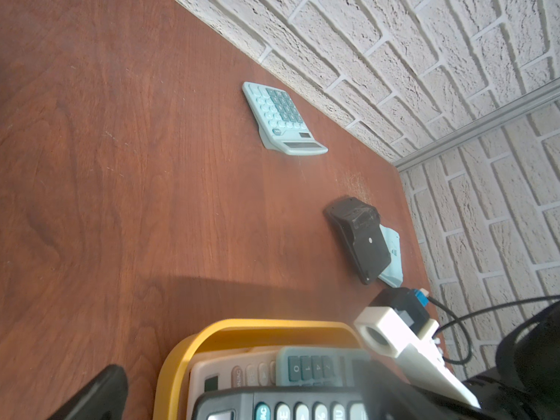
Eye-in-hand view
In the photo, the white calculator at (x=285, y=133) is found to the right of the gripper.
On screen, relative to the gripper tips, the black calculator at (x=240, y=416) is lower.
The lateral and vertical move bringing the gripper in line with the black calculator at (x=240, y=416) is 0.1 inches to the left and 3.4 inches down.
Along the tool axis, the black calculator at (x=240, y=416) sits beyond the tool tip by 1.2 inches.
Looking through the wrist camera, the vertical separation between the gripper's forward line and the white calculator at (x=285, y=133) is 1.4 inches up.
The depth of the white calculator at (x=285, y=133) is 16.0 inches.
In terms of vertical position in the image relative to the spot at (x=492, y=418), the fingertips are further up.
